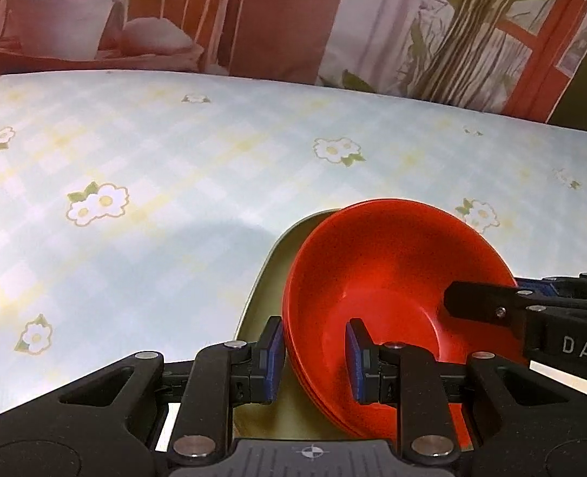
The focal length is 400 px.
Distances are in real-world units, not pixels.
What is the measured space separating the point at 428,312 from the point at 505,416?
0.147 meters

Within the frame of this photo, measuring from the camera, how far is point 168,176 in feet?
0.967

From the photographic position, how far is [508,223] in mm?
346

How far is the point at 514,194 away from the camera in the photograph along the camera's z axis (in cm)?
38.0

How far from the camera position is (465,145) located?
415 millimetres

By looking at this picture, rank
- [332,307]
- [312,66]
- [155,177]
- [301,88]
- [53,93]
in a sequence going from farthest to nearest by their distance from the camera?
[312,66], [301,88], [53,93], [155,177], [332,307]

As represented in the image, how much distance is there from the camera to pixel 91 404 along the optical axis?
3.03 inches

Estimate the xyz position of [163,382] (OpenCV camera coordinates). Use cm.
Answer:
(-3.3, 3.6, 9.3)

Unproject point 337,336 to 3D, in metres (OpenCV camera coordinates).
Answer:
(0.021, 0.047, 0.188)

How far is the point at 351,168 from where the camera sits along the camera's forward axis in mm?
344

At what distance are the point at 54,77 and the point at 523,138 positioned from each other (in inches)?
23.01

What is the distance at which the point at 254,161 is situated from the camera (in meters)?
0.324

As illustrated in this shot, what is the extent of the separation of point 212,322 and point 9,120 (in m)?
0.279

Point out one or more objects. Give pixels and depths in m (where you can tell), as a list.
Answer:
- red bowls (391, 297): 0.207 m
- olive green plate (266, 293)

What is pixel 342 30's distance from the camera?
45.2 centimetres

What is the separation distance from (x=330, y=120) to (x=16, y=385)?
0.346m

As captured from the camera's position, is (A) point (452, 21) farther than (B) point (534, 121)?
No

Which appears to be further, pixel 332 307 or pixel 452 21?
pixel 452 21
